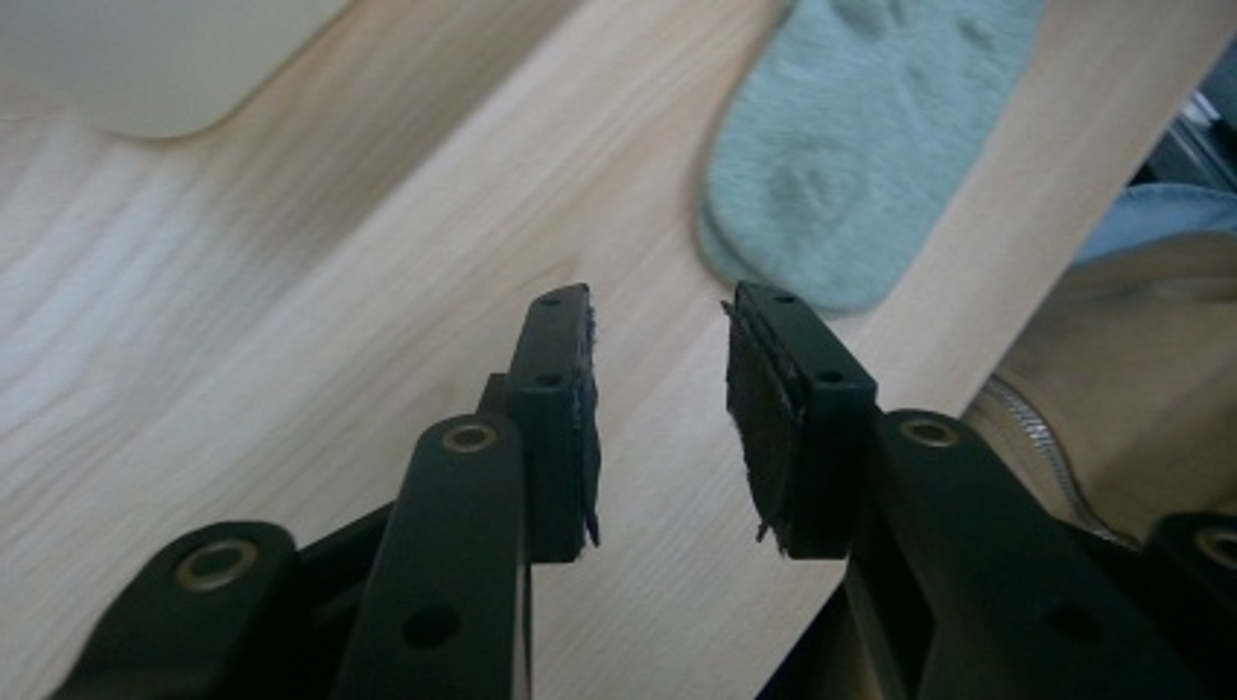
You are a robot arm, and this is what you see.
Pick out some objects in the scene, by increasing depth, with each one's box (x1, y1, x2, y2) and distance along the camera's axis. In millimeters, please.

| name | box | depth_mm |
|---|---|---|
| white plastic container | [0, 0, 350, 137] | 157 |
| light blue sock | [697, 0, 1042, 315] | 193 |
| brown bag | [966, 233, 1237, 545] | 228 |

